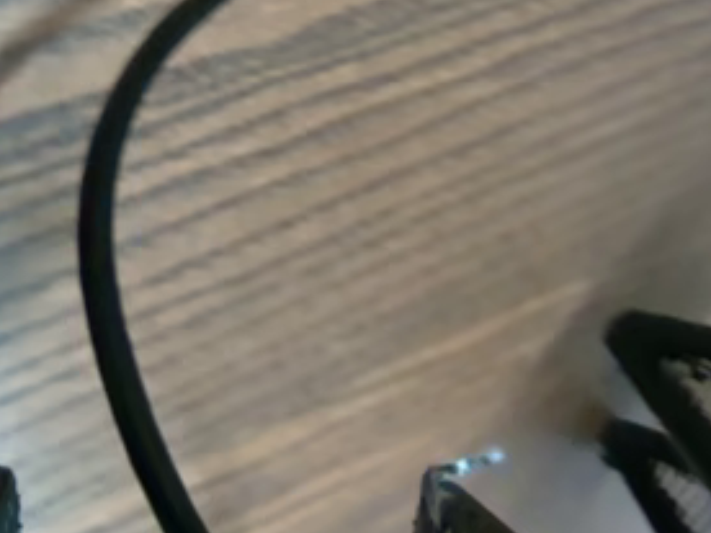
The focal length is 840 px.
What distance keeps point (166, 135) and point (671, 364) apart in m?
0.215

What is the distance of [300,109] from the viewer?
16.9 cm

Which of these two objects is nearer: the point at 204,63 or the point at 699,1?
the point at 204,63

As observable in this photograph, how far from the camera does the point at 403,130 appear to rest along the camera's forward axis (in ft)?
0.641

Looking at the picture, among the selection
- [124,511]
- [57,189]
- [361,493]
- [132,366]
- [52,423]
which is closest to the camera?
[132,366]

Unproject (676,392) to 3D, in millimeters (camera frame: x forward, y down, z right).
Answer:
(294, 41, 103)

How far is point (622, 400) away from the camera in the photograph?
380mm

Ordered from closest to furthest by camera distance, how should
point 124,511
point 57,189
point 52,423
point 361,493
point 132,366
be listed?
point 132,366, point 57,189, point 52,423, point 124,511, point 361,493

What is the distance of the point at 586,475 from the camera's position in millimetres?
392

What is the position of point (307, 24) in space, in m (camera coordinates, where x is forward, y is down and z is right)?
(0.161, -0.047, -0.009)

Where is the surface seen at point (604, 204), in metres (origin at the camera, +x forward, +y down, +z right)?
(0.284, -0.020, 0.079)

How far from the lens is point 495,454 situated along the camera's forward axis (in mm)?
316

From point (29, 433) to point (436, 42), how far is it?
121mm

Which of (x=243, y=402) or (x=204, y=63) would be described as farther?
(x=243, y=402)

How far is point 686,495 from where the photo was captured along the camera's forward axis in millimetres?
362

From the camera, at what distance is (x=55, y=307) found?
0.486 feet

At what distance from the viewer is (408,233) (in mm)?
215

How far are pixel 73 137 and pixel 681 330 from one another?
23.5 cm

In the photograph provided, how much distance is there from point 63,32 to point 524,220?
16.0 centimetres

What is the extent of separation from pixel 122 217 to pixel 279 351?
0.209 ft

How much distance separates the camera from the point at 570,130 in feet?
0.815

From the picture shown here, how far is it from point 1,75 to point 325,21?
67mm
